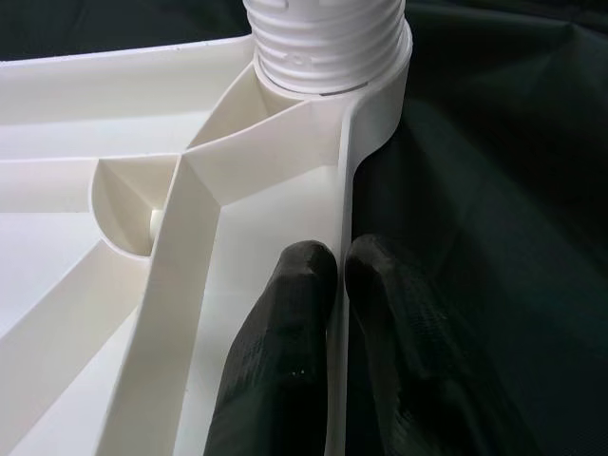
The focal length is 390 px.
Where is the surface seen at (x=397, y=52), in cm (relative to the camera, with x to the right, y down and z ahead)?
(3.2, -6.3, 13.8)

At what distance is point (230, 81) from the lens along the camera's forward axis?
0.612 ft

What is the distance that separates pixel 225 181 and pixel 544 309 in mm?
122

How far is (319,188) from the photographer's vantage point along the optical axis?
0.510 ft

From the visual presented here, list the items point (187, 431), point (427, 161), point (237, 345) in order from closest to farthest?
1. point (237, 345)
2. point (187, 431)
3. point (427, 161)

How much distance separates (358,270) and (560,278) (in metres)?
0.082

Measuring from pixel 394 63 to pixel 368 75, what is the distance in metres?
0.012

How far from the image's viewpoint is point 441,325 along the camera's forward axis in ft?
0.199

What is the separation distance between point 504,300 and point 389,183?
0.212ft

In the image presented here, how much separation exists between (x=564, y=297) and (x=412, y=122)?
0.096 m

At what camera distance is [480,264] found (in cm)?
13.4

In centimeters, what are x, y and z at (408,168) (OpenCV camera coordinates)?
(4.3, -2.5, 16.5)

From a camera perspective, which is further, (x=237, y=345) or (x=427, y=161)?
(x=427, y=161)

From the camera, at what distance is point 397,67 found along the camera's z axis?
139 mm

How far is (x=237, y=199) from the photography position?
0.534 feet

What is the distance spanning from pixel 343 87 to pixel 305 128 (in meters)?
0.020

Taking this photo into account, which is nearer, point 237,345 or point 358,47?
point 237,345

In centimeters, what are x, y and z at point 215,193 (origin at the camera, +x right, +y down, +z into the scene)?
(-3.9, -1.4, 15.9)

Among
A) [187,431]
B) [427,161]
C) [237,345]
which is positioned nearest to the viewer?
[237,345]

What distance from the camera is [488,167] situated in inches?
6.12

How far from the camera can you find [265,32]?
4.99 inches

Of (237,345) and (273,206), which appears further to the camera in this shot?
(273,206)

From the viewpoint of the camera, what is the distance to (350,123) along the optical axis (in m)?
0.136
